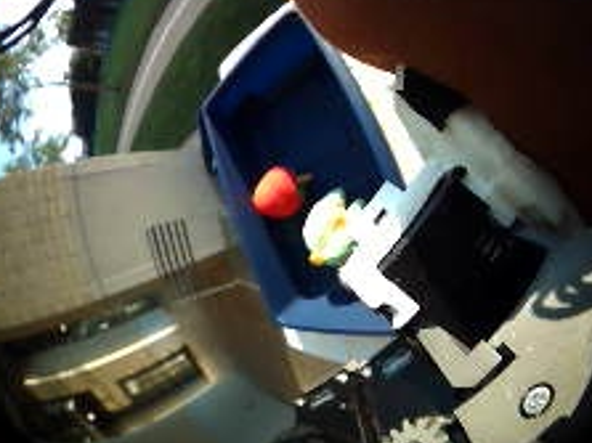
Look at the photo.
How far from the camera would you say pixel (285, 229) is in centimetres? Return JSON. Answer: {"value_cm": 36}
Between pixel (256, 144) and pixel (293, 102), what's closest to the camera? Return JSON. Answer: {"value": "pixel (293, 102)"}
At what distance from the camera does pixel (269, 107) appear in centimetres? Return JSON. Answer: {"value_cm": 32}
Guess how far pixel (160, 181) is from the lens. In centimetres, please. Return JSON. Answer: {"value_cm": 119}
